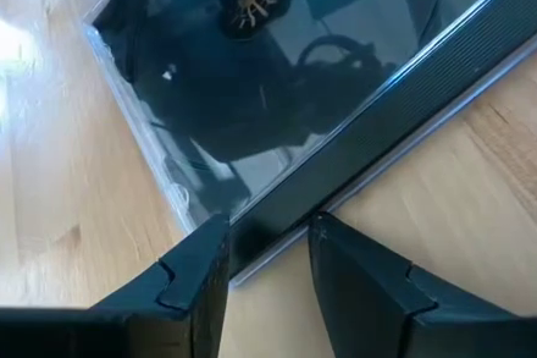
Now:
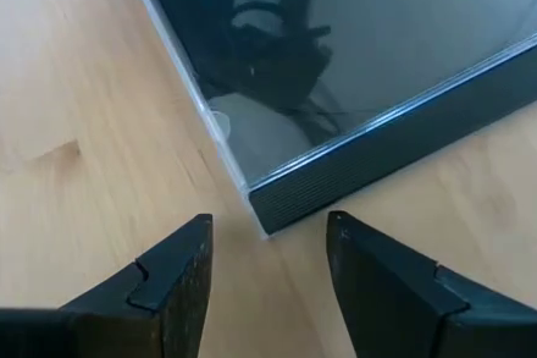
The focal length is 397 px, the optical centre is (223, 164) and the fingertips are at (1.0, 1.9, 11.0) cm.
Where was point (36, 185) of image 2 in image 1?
[57, 259]
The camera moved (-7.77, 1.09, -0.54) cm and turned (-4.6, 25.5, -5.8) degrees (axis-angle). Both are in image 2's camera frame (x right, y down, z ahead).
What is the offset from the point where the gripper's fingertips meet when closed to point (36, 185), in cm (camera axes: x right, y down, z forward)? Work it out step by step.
In image 1: (57, 259)
Lens distortion: small
Without the rotation = (57, 259) rotated by (4.6, -25.5, 5.8) degrees = (-226, 221)
Parallax in x = -226 − 36 = -262 px
Pixels from centre = -226 − 223 = -449 px
Depth = (focal length × move right − pixels from centre × move ahead) / parallax = (397 × (-7.77) − (-449) × (-0.54)) / (-262) = (-3084.69 − 242.46) / (-262) = -3327.15 / (-262) = 12.7 cm
Right of the camera = (x − centre x) × depth / focal length = (36 − 223) × 12.7 / 397 = -6.0 cm
Down from the camera = (y − centre y) × depth / focal length = (185 − 164) × 12.7 / 397 = 0.7 cm
Offset = (right, down, depth) − fingertips = (-6.0, 0.7, 12.7) − (1.0, 1.9, 11.0) = (-7.0, -1.2, 1.7) cm
Between the fingers? no
